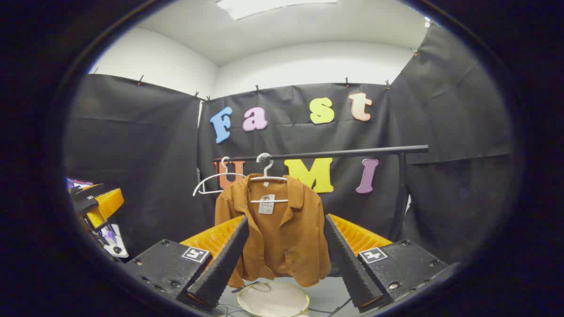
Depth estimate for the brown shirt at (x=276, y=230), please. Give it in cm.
54.1
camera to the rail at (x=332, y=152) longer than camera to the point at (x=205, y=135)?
no
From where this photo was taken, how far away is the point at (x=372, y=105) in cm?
105.4
